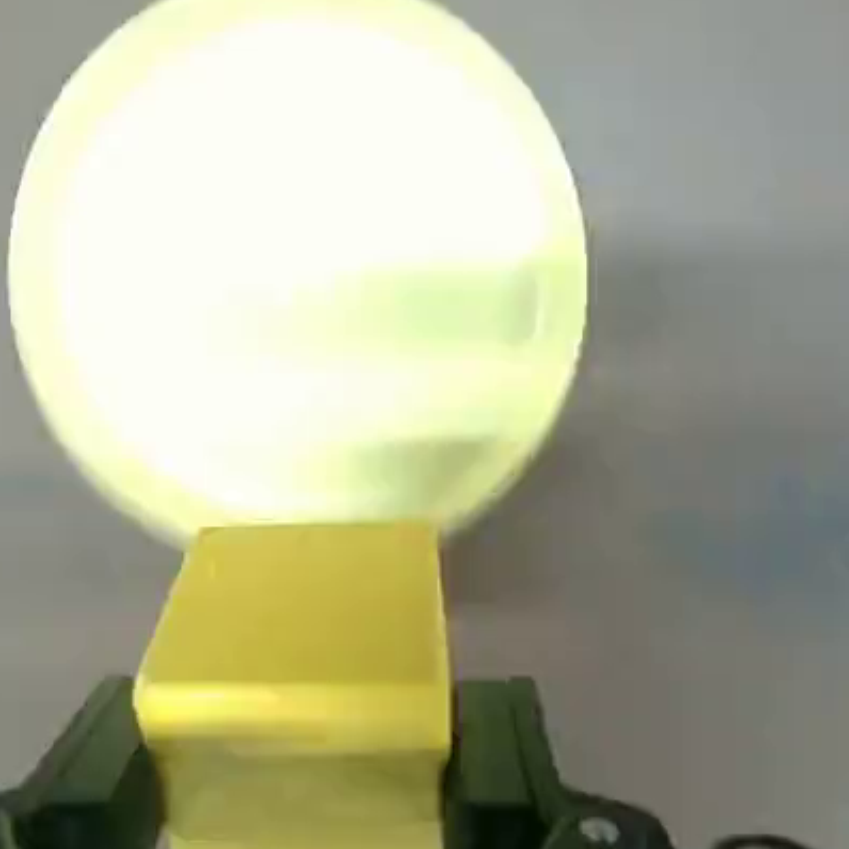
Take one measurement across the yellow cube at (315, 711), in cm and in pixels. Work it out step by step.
True size: about 4.5 cm
Edges: (137, 716), (453, 708)
Apparent size = sqrt((453 - 137)^2 + (716 - 708)^2) = 316 px
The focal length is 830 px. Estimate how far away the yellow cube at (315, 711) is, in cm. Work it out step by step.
Distance = focal length * true size / apparent size = 830 * 4.5 / 316 = 11.8 cm
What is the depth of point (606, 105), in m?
0.255
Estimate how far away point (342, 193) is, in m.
0.262
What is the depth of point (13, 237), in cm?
26.5
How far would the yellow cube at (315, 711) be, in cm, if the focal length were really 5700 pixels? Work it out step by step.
Distance = focal length * true size / apparent size = 5700 * 4.5 / 316 = 81.2 cm
